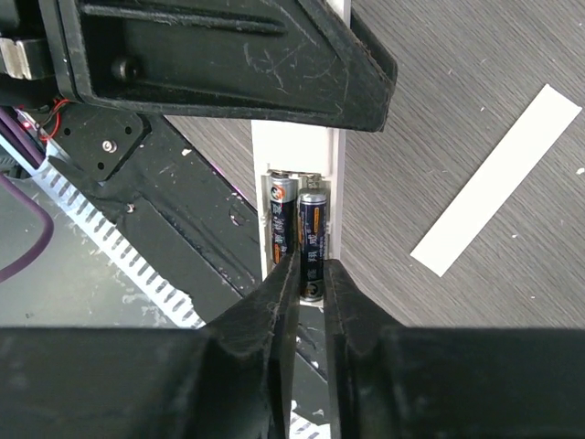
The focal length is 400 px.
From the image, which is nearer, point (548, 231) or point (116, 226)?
point (548, 231)

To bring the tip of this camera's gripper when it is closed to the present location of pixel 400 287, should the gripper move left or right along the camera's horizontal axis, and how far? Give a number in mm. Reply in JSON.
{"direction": "right", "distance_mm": 79}

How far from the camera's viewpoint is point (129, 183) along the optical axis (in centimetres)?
34.2

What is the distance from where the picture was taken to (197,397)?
39 mm

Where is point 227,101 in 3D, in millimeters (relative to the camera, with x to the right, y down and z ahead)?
(-18, -34, 113)

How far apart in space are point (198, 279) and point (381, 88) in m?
0.272

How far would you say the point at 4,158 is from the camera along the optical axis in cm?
37.0

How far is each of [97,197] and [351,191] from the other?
21.9 cm

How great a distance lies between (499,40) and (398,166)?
108 millimetres

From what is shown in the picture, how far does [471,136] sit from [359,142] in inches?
3.14

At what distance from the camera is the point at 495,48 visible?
26.1 centimetres

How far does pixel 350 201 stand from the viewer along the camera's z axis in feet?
0.996

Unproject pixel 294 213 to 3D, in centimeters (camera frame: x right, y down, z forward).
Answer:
(0.1, -0.2, 14.4)

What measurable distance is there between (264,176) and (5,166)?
0.342 m

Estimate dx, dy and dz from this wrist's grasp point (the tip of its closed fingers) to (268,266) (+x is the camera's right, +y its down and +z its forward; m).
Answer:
(-0.016, 0.001, 0.007)

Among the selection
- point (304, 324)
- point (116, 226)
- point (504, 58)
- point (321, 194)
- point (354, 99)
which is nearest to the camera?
point (354, 99)

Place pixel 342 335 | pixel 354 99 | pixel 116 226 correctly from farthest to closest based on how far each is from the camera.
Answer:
pixel 116 226
pixel 354 99
pixel 342 335

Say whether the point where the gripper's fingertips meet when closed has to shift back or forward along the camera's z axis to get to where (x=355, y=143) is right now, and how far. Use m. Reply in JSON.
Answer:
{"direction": "forward", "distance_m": 0.145}

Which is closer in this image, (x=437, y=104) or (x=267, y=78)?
(x=267, y=78)

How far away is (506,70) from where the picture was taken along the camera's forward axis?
0.261m

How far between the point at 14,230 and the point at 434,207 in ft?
1.228

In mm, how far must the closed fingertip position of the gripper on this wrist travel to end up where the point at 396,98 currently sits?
183

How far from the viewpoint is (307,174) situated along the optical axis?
0.134 metres

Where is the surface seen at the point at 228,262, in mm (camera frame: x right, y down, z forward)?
(-53, 36, 336)

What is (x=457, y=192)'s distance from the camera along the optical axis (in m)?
0.283

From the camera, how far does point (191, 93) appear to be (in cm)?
11.5

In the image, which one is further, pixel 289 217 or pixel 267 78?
pixel 289 217
